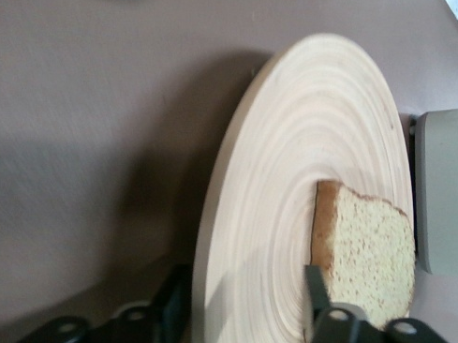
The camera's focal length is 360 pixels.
Q: How far is it, along the gripper's heading, from the fingertips to the bread located at (370, 250)?
(A) 11.9 cm
(B) 35.3 cm
(C) 20.5 cm
A: A
Q: How far to the side of the end effector does the bread located at (370, 250) lie?
(A) right: 8.9 cm
(B) left: 8.9 cm
A: A
